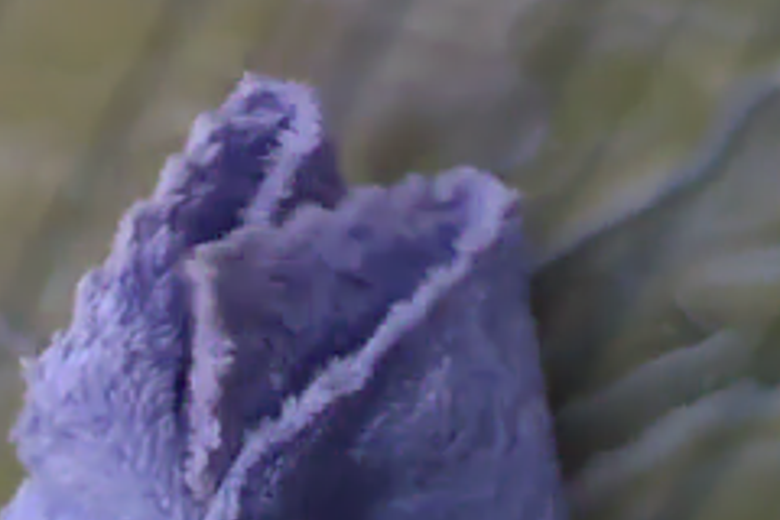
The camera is 338 millimeters above the table.
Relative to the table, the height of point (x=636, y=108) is 0 millimeters.
